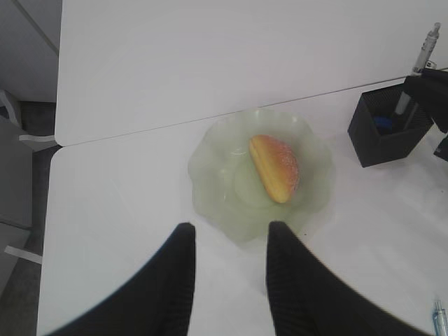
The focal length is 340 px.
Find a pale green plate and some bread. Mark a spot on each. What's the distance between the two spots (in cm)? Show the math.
Pale green plate: at (231, 197), depth ≈ 56.0 cm
Bread: at (273, 157), depth ≈ 52.1 cm
Gap in the image plane ≈ 9.2 cm
Depth gap = 56.0 - 52.1 = 3.9 cm
Distance = √(gap in the image plane² + depth gap²) = √(9.2² + 3.9²) = 10.0 cm
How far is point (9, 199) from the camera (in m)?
1.275
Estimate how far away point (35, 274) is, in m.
1.325
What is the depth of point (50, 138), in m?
1.378
